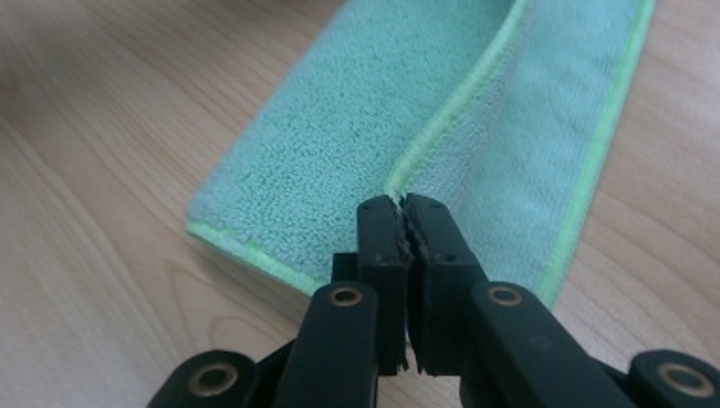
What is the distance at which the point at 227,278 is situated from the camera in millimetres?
155

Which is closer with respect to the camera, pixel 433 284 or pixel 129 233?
pixel 433 284

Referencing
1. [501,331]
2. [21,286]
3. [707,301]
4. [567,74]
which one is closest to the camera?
[501,331]

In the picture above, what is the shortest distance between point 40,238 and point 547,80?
0.746ft

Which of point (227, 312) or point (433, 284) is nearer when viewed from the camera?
point (433, 284)

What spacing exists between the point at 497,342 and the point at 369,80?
0.15m

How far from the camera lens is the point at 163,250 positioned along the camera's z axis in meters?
0.16

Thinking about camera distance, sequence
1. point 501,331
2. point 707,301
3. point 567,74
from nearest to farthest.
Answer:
point 501,331 → point 707,301 → point 567,74

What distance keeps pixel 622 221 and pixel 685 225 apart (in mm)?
22

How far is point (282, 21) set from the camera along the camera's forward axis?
0.711 ft

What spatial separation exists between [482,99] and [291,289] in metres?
0.11

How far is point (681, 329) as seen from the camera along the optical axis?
136 millimetres

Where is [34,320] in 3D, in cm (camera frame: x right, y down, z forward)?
(-12.2, 4.4, 15.3)

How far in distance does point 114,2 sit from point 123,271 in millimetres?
168

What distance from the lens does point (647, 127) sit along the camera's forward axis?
171 millimetres

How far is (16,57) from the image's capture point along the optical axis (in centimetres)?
22.0

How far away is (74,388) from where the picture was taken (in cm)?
14.1

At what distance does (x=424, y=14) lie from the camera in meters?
0.21

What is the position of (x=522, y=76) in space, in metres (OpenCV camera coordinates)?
(0.074, -0.058, 0.185)

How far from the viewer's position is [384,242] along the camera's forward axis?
8.5 cm

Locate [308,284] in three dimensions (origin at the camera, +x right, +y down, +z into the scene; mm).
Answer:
(-18, 28, 142)

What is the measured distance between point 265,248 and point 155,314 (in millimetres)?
47

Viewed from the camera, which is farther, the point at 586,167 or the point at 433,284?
the point at 586,167
